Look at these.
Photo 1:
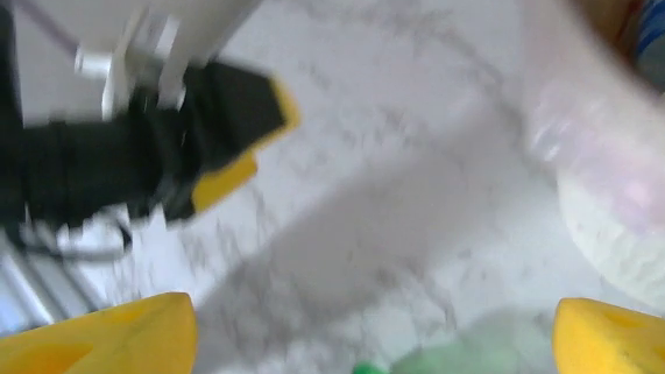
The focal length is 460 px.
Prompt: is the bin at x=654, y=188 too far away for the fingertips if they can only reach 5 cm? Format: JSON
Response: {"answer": true}

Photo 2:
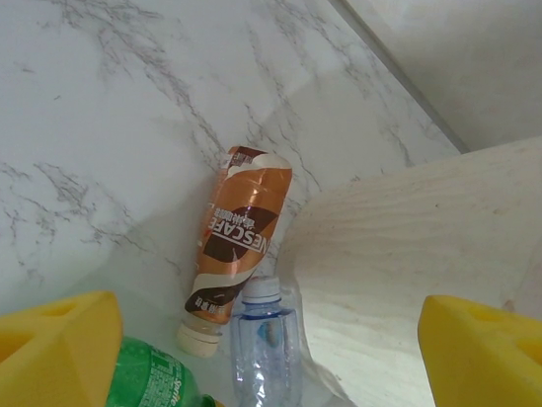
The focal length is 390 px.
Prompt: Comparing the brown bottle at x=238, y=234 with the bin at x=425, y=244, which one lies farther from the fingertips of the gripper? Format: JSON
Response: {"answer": "brown bottle"}

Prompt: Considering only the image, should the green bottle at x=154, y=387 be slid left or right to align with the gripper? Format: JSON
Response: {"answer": "right"}

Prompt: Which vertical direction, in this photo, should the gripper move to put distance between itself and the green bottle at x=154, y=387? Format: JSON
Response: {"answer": "up"}

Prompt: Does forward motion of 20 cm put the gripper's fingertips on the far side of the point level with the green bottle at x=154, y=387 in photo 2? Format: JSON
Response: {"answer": true}

